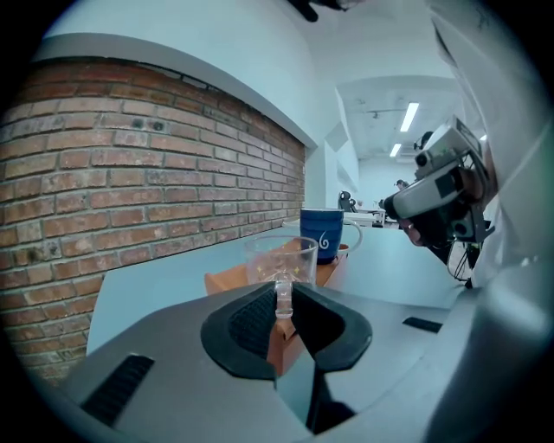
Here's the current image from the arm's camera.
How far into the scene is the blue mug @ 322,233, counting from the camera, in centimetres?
about 18.8 centimetres
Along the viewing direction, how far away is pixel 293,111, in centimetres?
about 65.7 centimetres
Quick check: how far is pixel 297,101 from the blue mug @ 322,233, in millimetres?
about 945 millimetres
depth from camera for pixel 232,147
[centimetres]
about 52.2 centimetres
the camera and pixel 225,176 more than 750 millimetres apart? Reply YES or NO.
NO
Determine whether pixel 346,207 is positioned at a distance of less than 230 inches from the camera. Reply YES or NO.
YES
